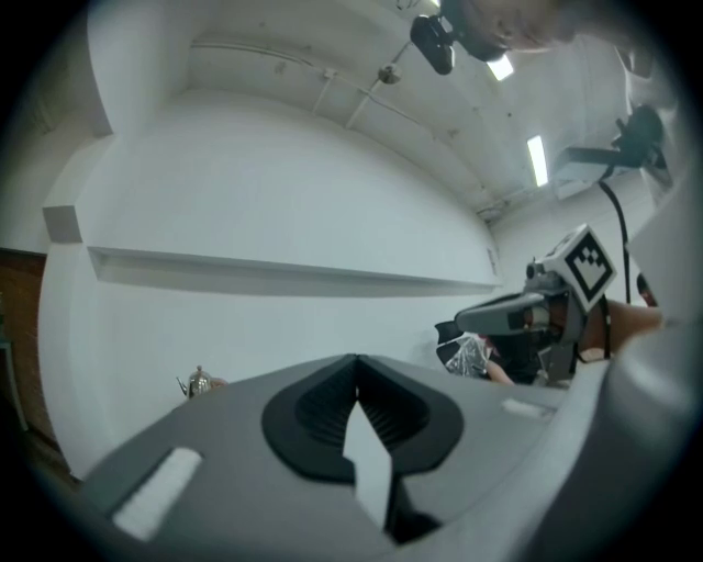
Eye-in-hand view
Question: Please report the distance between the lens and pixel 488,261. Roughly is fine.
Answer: Approximately 2.2 meters.

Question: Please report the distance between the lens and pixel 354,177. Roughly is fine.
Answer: Approximately 1.1 meters.

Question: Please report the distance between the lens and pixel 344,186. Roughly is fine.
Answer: Approximately 1.0 meters.

